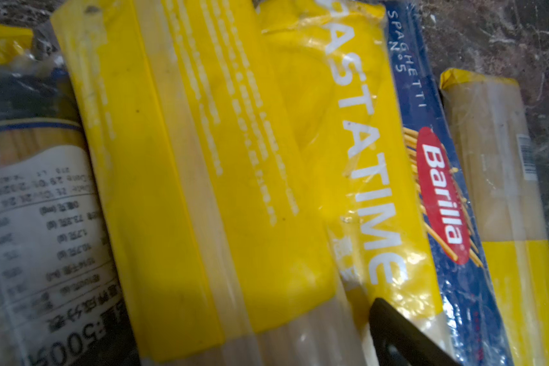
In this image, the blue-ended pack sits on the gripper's right.
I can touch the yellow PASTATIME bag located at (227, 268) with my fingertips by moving 0.009 m to the left, 0.040 m up and 0.015 m back.
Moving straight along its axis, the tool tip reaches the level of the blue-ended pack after 0.029 m.
